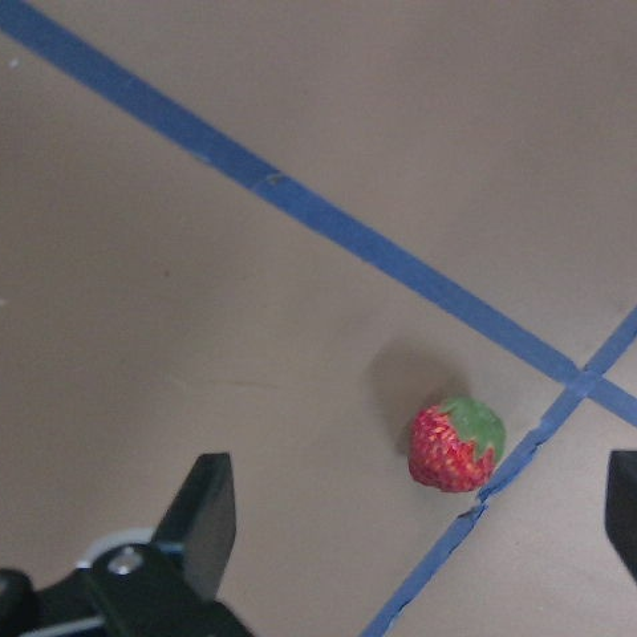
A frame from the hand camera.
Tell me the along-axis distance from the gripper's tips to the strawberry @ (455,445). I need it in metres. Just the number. 0.045
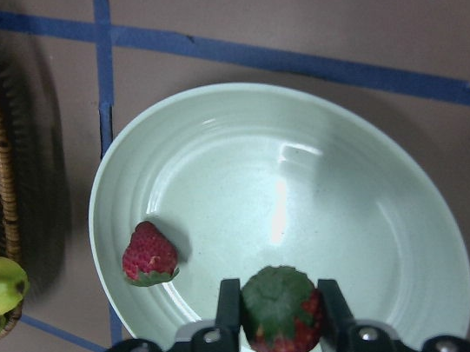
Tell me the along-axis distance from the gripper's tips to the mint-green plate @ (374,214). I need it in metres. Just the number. 0.036
